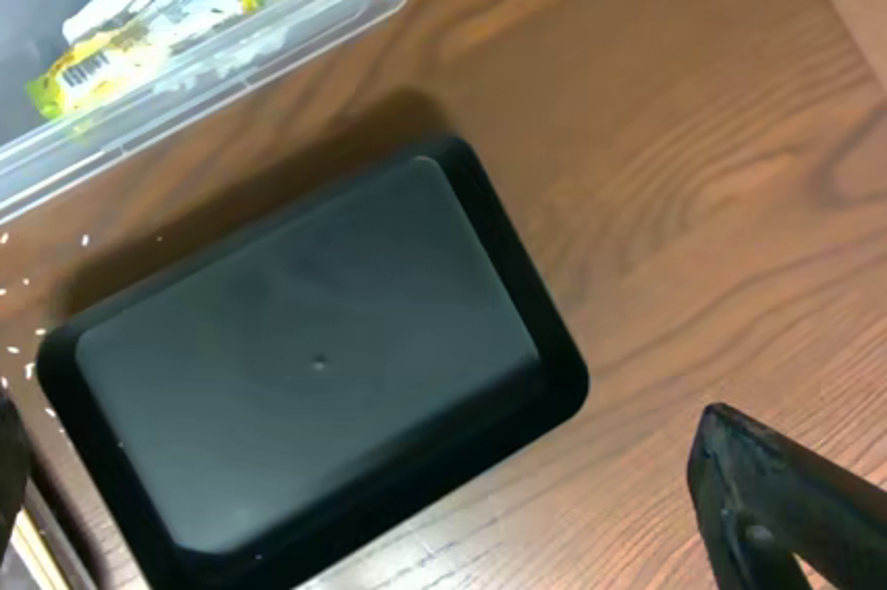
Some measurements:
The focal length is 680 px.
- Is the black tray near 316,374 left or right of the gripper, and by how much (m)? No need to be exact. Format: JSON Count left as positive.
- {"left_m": 0.02}
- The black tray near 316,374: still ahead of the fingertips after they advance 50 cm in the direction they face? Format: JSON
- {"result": false}
